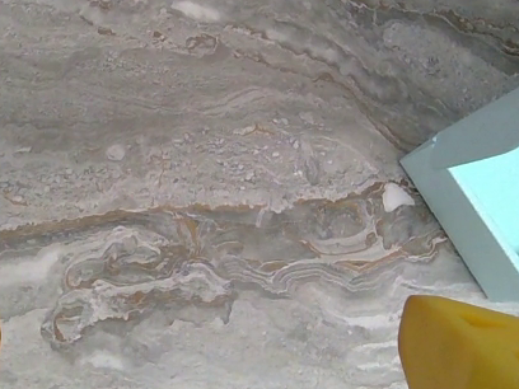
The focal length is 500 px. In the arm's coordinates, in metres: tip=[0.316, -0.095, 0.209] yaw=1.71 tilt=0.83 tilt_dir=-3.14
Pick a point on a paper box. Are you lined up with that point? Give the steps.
Paper box: at (503, 177)
Where the gripper would land if it went straight down: (145, 331)
Error right in the image: about 0.236 m
Error up in the image: about 0.096 m
Image right, in the arm's axes = (cos(yaw), sin(yaw)) = (cos(1.71), sin(1.71)) = (-0.139, 0.990)
Image up, in the arm's axes = (-sin(yaw), cos(yaw)) = (-0.990, -0.139)
Move = error right * image right + error up * image up = 0.236 * (-0.139, 0.990) + 0.096 * (-0.990, -0.139) = (-0.128, 0.220) m
Target = tip + move = (0.316, -0.095) + (-0.128, 0.220) = (0.188, 0.125) m
Length of the move = sqrt((-0.128)^2 + 0.220^2) = 0.255 m
Lined up (within 0.02 m)? 0.255 >= 0.02, so no
